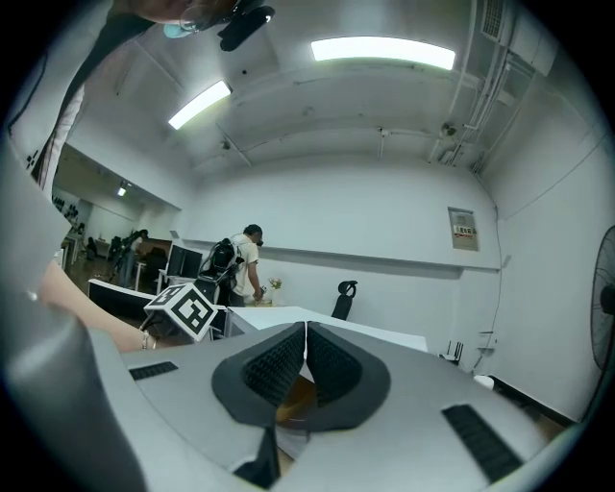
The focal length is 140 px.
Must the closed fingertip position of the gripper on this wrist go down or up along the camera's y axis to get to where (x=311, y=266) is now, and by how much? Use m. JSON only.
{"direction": "down", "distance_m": 0.198}

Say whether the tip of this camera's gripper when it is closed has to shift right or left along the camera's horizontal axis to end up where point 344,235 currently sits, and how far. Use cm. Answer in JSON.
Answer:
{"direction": "right", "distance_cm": 45.8}

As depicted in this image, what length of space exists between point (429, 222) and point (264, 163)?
9.144ft

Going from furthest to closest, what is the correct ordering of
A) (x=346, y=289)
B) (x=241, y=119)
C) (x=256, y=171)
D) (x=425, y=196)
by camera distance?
(x=256, y=171) > (x=241, y=119) > (x=425, y=196) > (x=346, y=289)

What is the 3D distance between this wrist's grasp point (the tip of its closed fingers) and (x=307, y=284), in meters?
1.755

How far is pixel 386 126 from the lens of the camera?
1552 mm

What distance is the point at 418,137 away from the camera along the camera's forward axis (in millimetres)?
1432

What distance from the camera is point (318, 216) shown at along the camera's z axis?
74.35 inches

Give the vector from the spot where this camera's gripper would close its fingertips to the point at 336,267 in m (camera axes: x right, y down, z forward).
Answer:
(0.369, 0.200, 1.658)

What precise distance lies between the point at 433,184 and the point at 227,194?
3.457 meters

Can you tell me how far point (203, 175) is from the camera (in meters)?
2.879

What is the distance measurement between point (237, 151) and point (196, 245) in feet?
6.512

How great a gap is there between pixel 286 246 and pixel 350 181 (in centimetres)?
126.8

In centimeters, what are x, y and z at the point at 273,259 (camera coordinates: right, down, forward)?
(-48.5, 18.1, 202.2)

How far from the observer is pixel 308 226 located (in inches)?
74.61

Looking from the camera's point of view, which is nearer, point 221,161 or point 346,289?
point 346,289

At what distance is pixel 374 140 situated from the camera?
1.704 meters

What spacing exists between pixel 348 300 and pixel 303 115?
8.160ft

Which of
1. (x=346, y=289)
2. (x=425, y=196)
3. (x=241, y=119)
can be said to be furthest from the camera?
(x=241, y=119)

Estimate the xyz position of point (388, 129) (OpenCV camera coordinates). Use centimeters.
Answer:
(100.6, -146.6, 136.3)

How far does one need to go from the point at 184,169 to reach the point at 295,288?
3.601m

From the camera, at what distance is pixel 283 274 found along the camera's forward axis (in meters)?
1.929

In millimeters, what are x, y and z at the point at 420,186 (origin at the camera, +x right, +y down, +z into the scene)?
(1529, -819, 1591)

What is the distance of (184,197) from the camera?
2630 mm

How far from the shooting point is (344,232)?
1747 millimetres

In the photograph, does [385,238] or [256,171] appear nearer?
[385,238]

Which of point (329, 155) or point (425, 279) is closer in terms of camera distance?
point (425, 279)
